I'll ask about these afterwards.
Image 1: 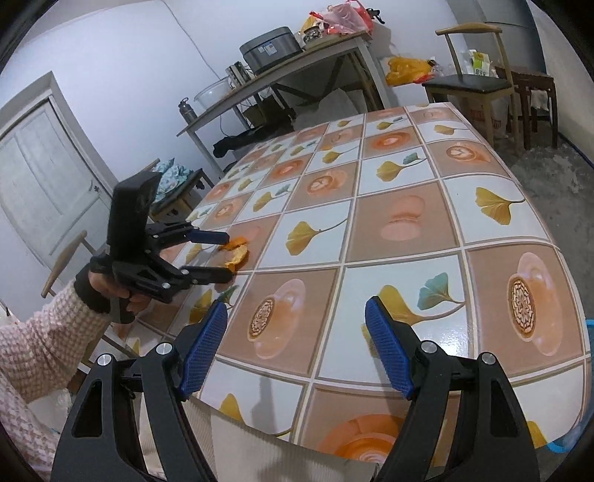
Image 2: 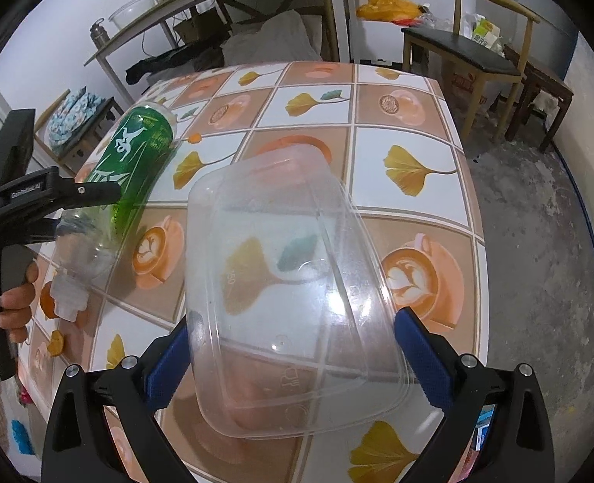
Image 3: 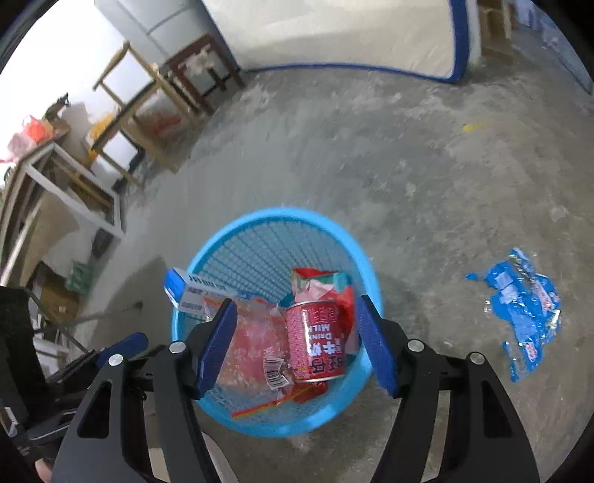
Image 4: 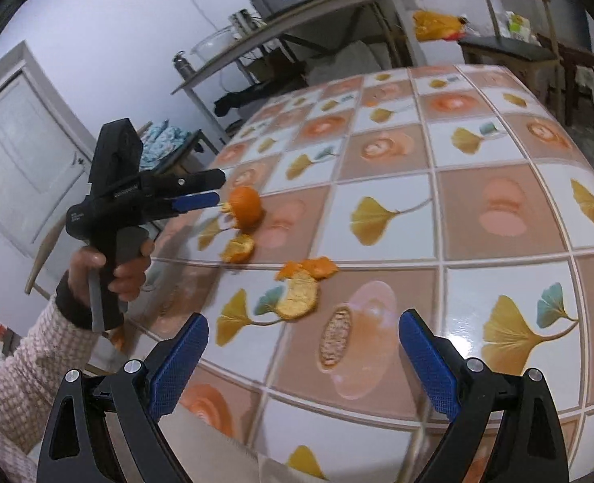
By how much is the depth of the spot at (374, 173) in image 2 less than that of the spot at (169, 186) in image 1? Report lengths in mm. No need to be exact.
1232 millimetres
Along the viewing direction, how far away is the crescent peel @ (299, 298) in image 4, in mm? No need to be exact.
176 millimetres
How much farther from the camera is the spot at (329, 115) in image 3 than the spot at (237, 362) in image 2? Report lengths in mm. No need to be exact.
524 millimetres
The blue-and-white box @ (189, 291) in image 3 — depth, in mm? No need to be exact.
223 millimetres
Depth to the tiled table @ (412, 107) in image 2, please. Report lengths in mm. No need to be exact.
199 millimetres
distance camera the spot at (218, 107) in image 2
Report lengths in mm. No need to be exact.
268 millimetres
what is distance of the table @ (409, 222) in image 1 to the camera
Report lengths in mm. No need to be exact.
184 millimetres
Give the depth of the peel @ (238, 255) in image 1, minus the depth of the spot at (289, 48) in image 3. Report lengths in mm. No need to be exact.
-569 millimetres
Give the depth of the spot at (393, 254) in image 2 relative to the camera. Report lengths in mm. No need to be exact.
134 millimetres
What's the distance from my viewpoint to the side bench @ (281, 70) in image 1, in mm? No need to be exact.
788 millimetres
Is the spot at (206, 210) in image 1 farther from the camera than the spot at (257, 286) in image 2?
Yep
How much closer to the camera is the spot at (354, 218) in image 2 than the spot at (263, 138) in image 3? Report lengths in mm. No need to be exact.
580 millimetres
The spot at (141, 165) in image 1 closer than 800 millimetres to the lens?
Nope
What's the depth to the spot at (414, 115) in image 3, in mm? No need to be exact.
512 millimetres
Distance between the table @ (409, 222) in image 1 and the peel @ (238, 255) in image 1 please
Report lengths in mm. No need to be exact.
198 millimetres
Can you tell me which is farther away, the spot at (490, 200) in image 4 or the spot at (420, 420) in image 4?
The spot at (490, 200) in image 4
